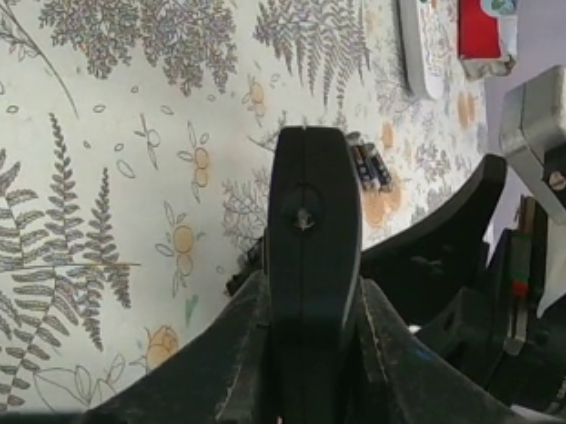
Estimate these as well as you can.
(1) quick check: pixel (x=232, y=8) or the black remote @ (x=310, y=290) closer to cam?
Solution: the black remote @ (x=310, y=290)
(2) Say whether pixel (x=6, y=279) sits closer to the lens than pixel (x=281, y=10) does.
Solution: yes
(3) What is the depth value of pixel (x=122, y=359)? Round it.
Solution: 25cm
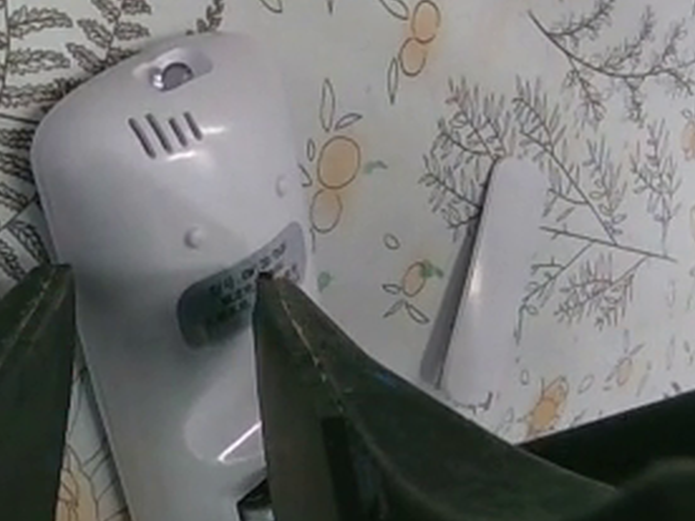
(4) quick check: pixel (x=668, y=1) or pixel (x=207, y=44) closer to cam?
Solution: pixel (x=207, y=44)
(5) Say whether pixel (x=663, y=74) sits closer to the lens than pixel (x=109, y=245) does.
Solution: no
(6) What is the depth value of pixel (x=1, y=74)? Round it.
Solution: 13cm
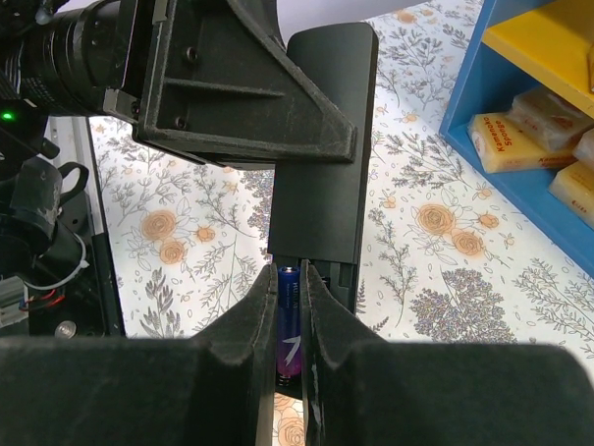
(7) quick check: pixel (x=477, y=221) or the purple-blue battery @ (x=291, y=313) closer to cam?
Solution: the purple-blue battery @ (x=291, y=313)
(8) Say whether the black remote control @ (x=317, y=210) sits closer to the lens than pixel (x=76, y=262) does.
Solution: yes
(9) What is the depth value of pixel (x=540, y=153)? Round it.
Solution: 41cm
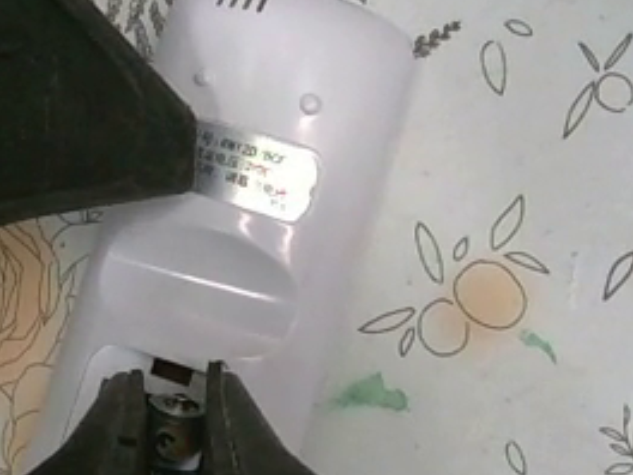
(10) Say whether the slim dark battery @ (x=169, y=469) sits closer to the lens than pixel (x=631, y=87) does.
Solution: yes
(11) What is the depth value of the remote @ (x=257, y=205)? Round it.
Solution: 15cm
